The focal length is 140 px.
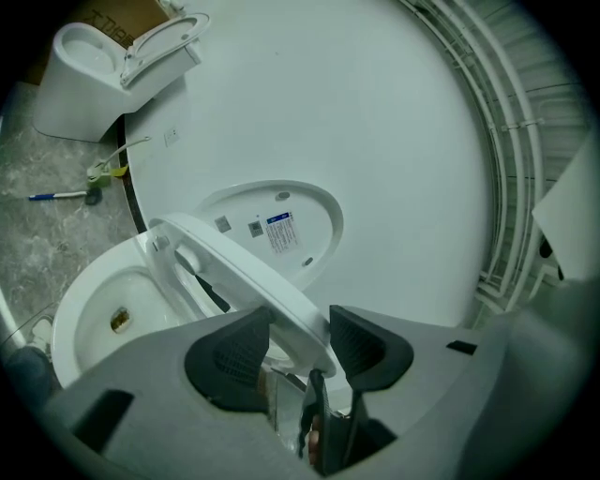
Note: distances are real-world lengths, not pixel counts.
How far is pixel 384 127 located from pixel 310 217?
21.02 inches

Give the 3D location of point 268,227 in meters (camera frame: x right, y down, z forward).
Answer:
(-0.109, -0.035, 0.478)

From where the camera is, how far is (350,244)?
0.58m

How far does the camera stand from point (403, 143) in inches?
20.20

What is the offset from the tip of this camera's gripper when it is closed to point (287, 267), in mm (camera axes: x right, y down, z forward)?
(-57, 61, 421)

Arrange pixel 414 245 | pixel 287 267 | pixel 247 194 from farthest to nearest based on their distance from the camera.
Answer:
1. pixel 414 245
2. pixel 287 267
3. pixel 247 194

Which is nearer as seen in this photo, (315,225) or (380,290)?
(315,225)

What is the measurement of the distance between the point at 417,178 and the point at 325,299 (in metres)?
0.77

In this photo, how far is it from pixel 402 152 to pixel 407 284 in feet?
2.39

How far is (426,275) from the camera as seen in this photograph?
2.399ft

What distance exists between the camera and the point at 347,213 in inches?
21.64

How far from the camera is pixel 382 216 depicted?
0.58 metres

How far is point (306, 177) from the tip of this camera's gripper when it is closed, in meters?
0.47

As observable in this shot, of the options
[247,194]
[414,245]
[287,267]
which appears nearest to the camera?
[247,194]

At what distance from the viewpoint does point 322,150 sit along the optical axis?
0.48 m

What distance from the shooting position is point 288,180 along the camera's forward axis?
422 millimetres

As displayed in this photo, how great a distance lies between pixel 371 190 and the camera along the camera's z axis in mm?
545

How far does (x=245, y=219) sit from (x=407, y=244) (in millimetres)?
775

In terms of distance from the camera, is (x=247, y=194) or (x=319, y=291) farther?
(x=319, y=291)

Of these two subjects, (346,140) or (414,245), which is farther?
(414,245)

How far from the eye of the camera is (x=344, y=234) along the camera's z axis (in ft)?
1.86

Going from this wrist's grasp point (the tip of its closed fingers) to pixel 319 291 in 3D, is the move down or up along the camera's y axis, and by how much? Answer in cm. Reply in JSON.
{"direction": "down", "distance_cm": 19.0}

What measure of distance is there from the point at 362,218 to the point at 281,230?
33.9 centimetres

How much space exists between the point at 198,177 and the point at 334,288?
2.424 feet

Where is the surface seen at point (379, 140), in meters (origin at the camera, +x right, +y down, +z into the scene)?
(0.340, -0.421, 0.493)

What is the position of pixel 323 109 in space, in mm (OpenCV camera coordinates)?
(92, -501, 436)

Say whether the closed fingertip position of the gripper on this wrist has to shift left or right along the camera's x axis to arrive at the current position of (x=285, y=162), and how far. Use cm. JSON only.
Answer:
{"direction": "left", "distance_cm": 6.2}
